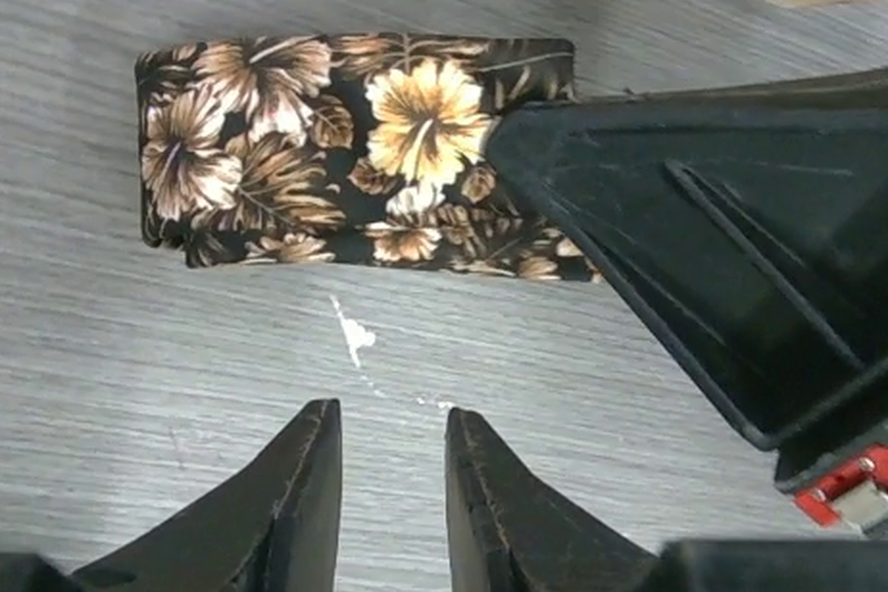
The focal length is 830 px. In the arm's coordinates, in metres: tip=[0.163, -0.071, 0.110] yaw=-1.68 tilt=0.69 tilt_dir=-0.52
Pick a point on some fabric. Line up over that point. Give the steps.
Fabric: at (310, 133)
Spot straight below the gripper: (287, 301)
Gap right in the image ≈ -0.005 m (measured parallel to the ground, though from here the point appears right of the landing spot)
Gap up in the image ≈ 0.050 m
Image right, in the arm's axes = (cos(yaw), sin(yaw)) = (cos(-1.68), sin(-1.68)) = (-0.109, -0.994)
Image up, in the arm's axes = (-sin(yaw), cos(yaw)) = (0.994, -0.109)
Move = gap right × image right + gap up × image up = -0.005 × (-0.109, -0.994) + 0.050 × (0.994, -0.109) = (0.050, 0.000) m
Target = tip + move = (0.163, -0.071) + (0.050, 0.000) = (0.213, -0.071) m
Distance to move = √(0.050² + 0.000²) = 0.050 m
Lined up before the move (within 0.02 m)? 0.050 ≥ 0.02, so no
